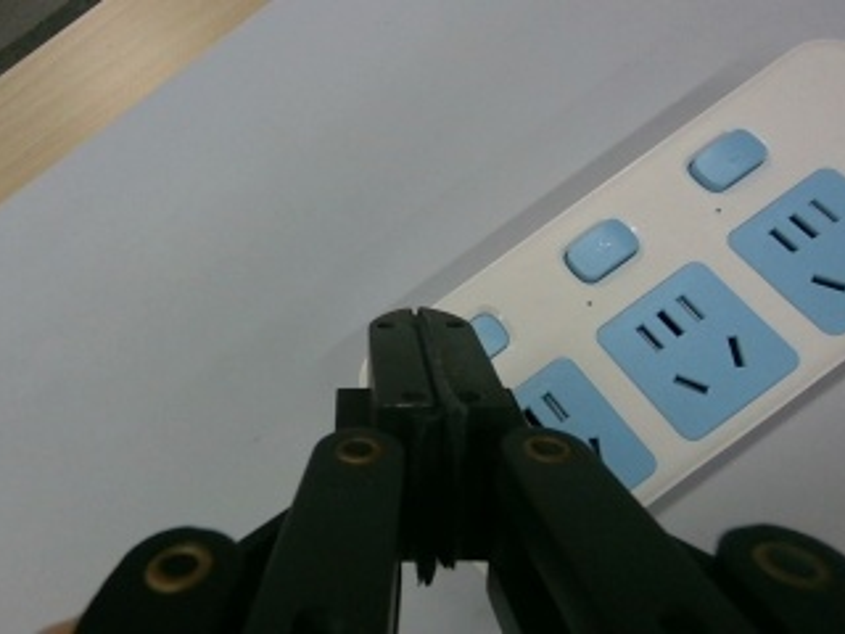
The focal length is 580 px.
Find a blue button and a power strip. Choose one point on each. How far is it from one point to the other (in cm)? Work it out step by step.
Blue button: pixel (732, 154), depth ≈ 15.2 cm
Power strip: pixel (690, 297), depth ≈ 14.4 cm
Offset across the image ≈ 4.1 cm
Depth offset = 15.2 − 14.4 = 0.8 cm
Total distance = √(offset across the image² + depth offset²) = √(4.1² + 0.8²) = 4.2 cm
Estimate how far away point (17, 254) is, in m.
0.232
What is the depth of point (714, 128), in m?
0.157
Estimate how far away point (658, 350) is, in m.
0.142
